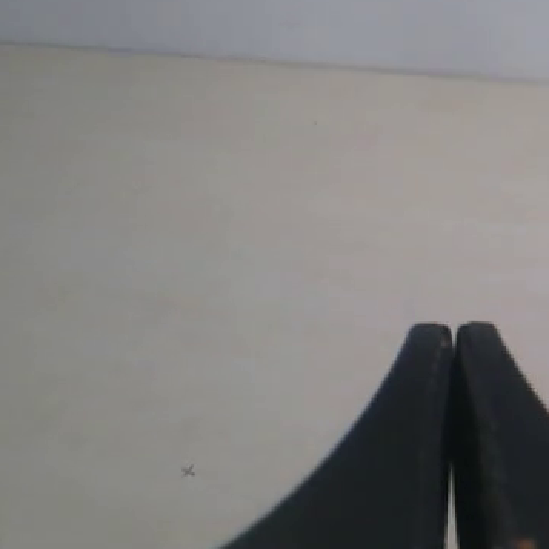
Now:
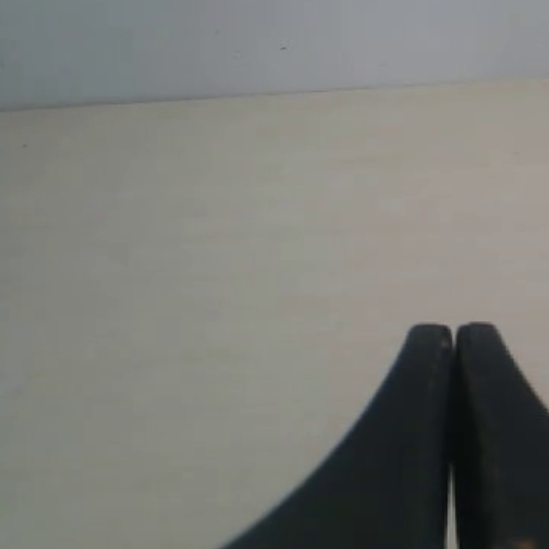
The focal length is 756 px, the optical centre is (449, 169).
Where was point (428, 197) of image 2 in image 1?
out of view
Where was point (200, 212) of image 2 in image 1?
[483, 258]
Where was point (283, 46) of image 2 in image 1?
out of view
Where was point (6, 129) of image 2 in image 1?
[303, 101]
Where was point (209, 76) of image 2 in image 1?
[487, 65]
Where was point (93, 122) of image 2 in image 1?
[378, 103]
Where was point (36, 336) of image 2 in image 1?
[352, 390]
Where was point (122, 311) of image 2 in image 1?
hidden
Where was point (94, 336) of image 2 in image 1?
hidden
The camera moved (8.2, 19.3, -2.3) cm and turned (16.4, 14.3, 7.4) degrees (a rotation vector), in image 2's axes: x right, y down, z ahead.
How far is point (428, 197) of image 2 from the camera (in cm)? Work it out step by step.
Same point in image 1: out of view, so can't triangulate
Depth by eye ≈ 52.6 cm
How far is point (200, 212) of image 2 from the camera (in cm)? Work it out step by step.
Same point in image 1: (483, 258)
Lens distortion: small
Without the rotation = (483, 258) rotated by (-16.4, -14.3, -7.4) degrees = (314, 503)
Shift in y = 503 - 212 = 291 px
Pixels from centre = 503 - 169 = 334 px
Depth = (focal length · move down - pixels from centre · move ahead) / shift = (756 · 19.3 - 334 · (-2.3)) / 291 = (14590.8 - (-768.2)) / 291 = 15359 / 291 = 52.8 cm
